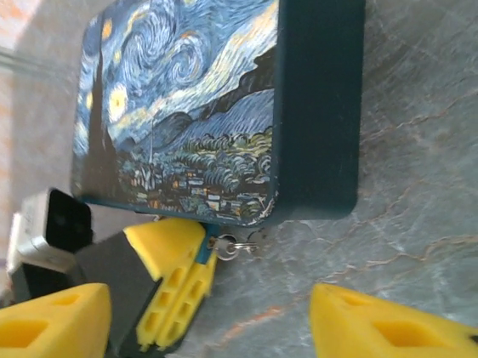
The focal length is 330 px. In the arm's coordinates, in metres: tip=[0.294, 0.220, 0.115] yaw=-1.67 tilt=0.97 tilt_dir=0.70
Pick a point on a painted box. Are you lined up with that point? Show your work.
Painted box: pixel (218, 116)
Going straight down, the gripper lands at: (358, 267)
Error right in the picture ≈ -0.019 m
Error up in the picture ≈ 0.063 m
Picture right, in the arm's axes = (cos(yaw), sin(yaw)) = (cos(-1.67), sin(-1.67)) = (-0.099, -0.995)
Picture up, in the arm's axes = (-sin(yaw), cos(yaw)) = (0.995, -0.099)
Move = error right * picture right + error up * picture up = -0.019 * (-0.099, -0.995) + 0.063 * (0.995, -0.099) = (0.065, 0.013) m
New position = tip + move = (0.294, 0.220) + (0.065, 0.013) = (0.359, 0.233) m
Distance to move = sqrt(0.065^2 + 0.013^2) = 0.066 m
Lined up (within 0.02 m)? 0.066 >= 0.02, so no
